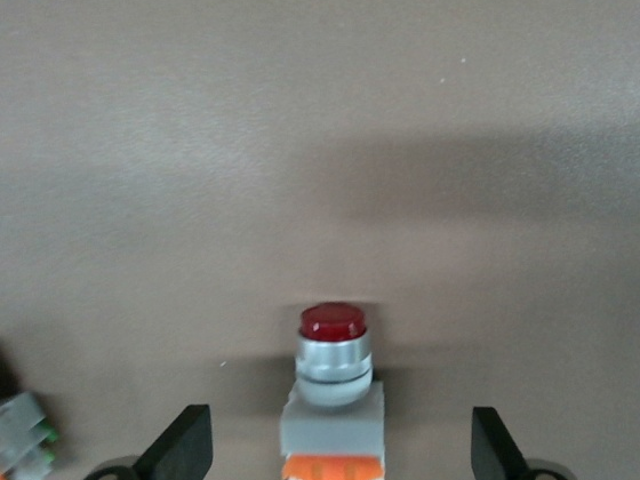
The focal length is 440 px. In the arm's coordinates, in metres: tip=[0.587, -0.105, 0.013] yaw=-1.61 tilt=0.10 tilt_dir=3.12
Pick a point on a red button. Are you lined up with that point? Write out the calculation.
Red button: at (334, 414)
Spot straight below the gripper: (341, 431)
Gap right in the picture ≈ -0.002 m
Gap up in the picture ≈ 0.010 m
Picture right, in the arm's axes = (cos(yaw), sin(yaw)) = (cos(-1.61), sin(-1.61)) = (-0.039, -0.999)
Picture up, in the arm's axes = (-sin(yaw), cos(yaw)) = (0.999, -0.039)
Move = gap right × picture right + gap up × picture up = -0.002 × (-0.039, -0.999) + 0.010 × (0.999, -0.039) = (0.010, 0.002) m
Goal = tip + move = (0.587, -0.105) + (0.010, 0.002) = (0.597, -0.103) m
Length of the move = √(0.010² + 0.002²) = 0.010 m
Lined up (within 0.02 m)? 0.010 < 0.02, so yes
